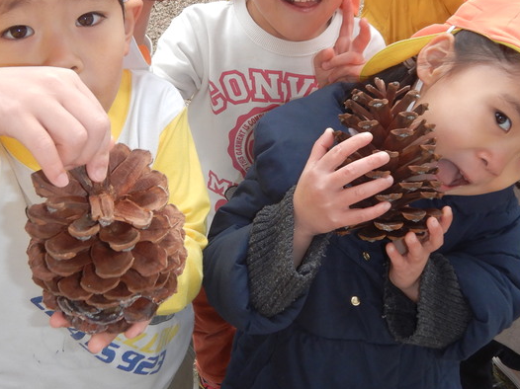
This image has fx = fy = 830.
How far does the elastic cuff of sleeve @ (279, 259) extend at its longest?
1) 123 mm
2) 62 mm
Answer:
1
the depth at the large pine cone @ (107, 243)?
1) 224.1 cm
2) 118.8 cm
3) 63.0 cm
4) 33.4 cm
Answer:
3
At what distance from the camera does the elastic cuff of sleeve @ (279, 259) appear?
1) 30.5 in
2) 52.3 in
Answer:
1
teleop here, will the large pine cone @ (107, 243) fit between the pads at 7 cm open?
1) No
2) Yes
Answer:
1
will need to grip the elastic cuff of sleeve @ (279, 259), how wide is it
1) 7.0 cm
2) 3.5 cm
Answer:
1
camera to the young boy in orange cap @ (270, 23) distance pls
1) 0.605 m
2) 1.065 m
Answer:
2
